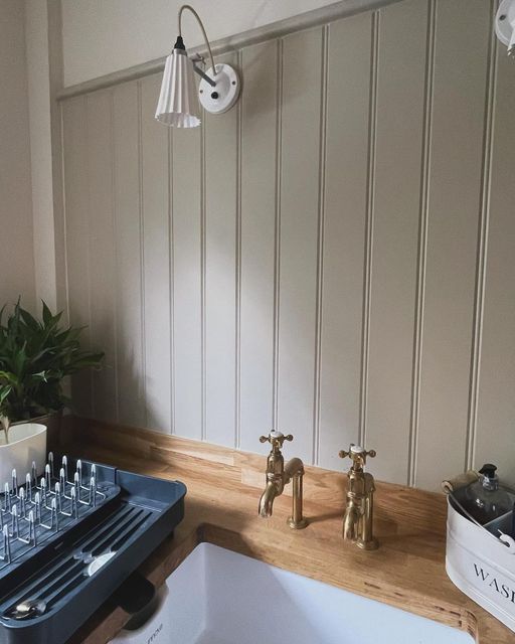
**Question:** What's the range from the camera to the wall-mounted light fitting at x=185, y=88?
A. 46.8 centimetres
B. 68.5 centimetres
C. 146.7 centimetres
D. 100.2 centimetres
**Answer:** D

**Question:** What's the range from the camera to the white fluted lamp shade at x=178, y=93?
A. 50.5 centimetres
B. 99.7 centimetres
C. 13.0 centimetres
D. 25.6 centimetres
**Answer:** B

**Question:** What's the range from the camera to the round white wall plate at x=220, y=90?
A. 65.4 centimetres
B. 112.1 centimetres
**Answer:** B

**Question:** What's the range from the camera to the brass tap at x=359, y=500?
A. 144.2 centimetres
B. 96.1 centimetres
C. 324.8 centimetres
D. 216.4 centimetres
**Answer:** B

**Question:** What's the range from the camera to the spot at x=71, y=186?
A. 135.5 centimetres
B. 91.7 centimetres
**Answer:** A

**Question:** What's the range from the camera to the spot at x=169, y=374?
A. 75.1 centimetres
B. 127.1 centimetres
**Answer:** B

